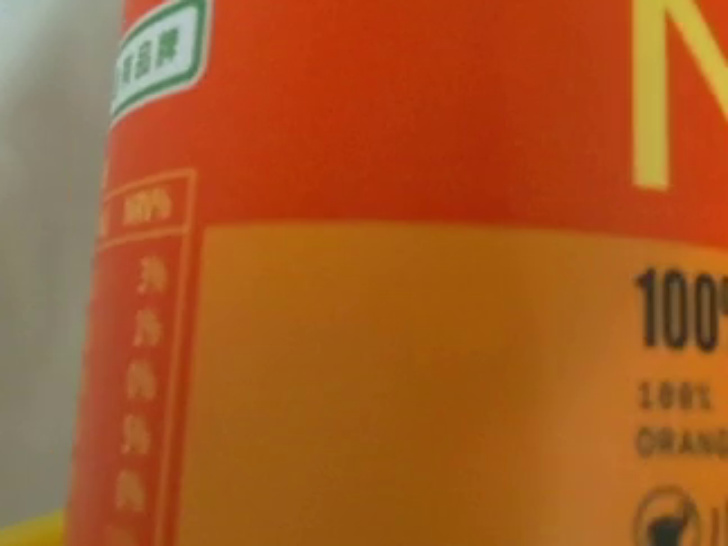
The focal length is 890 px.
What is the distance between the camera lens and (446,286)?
0.053 meters

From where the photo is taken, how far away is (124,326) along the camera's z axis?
62 mm

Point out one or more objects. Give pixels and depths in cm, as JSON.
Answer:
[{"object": "orange-labelled juice bottle", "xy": [455, 293], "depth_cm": 5.3}]

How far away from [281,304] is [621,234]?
0.022 metres

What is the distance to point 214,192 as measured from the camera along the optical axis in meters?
0.059

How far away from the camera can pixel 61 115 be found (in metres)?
0.459

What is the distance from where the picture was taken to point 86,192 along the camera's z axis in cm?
44.5

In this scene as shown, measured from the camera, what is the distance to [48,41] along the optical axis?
473 mm

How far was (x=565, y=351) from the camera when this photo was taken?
53 mm

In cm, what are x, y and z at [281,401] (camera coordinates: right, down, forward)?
(-0.5, 0.8, 5.4)

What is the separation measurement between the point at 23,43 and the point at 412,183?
1.555ft

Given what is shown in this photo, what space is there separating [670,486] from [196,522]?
29mm

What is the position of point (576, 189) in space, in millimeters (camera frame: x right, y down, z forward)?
(13, -5, 54)

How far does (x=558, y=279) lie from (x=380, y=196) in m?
0.012

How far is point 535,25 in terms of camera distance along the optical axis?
55 mm
